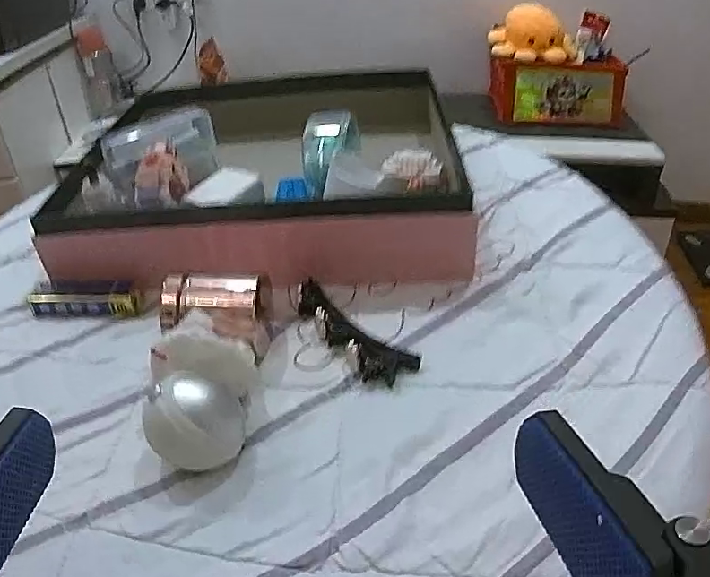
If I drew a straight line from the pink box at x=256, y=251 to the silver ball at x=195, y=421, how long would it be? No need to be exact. 13 centimetres.
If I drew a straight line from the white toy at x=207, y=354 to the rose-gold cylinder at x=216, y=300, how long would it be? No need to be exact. 4 centimetres.
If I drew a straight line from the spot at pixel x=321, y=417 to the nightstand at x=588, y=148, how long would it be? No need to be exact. 111 centimetres.
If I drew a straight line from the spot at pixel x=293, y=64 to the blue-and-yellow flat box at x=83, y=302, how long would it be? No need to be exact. 125 centimetres.
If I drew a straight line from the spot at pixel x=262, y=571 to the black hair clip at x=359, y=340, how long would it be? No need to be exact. 13 centimetres.
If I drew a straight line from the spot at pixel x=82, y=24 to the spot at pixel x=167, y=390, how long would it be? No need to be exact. 147 centimetres.
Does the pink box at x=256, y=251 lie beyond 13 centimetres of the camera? Yes.
